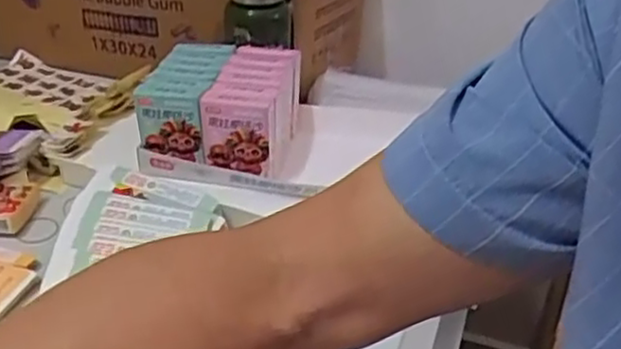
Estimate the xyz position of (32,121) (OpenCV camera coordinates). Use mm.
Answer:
(-355, -68, 879)

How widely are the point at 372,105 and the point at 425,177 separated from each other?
2.260 feet

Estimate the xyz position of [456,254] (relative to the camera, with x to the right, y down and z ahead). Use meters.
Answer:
(0.058, 0.032, 0.284)

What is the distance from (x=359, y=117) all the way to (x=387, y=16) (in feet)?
1.132

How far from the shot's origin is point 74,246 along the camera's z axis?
62.7 cm

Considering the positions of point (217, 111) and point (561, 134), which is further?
point (217, 111)

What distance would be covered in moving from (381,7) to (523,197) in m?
0.954

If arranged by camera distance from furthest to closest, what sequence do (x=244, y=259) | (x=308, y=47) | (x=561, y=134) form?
(x=308, y=47), (x=244, y=259), (x=561, y=134)

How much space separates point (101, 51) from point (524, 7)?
0.851m

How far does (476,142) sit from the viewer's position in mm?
273

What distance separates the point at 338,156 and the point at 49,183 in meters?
0.340

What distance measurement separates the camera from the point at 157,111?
2.322ft

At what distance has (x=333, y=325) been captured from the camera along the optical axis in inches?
12.52

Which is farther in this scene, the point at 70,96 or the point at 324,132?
the point at 70,96

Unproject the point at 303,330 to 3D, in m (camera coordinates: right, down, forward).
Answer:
(-0.003, 0.070, 0.312)

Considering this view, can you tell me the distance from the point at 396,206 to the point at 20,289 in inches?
17.77

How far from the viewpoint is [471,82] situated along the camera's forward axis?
0.998ft

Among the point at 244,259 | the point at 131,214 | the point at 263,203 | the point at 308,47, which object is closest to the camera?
the point at 244,259

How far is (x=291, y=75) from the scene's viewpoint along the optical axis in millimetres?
772

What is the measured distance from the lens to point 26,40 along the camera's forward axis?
1172 mm

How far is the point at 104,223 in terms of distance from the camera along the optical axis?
646 mm

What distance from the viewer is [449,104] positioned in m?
0.292

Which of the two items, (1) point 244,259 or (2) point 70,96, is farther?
(2) point 70,96
